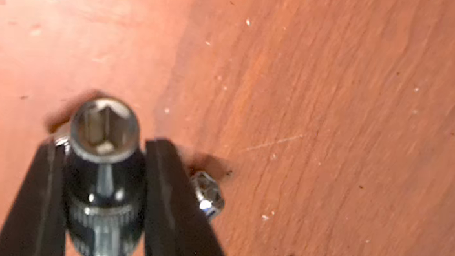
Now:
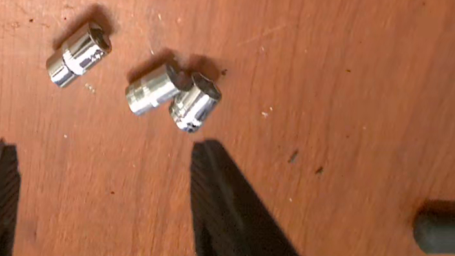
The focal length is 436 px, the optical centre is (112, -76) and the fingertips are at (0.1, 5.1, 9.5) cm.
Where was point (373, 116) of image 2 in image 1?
[378, 232]
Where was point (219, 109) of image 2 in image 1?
[217, 207]
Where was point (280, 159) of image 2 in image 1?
out of view
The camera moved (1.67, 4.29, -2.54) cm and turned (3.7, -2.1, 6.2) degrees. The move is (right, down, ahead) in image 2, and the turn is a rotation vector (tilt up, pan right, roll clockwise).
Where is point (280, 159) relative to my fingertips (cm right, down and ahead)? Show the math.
In image 1: out of view, so can't triangulate
Depth by eye ≈ 22.3 cm
Right of the camera ≈ 8.6 cm
Down from the camera ≈ 11.2 cm
From the fingertips = (right, down, depth) - fingertips = (8.6, 11.2, 22.3) - (0.1, 5.1, 9.5) = (8.5, 6.1, 12.8) cm
Would closing now pinch that exact spot? no
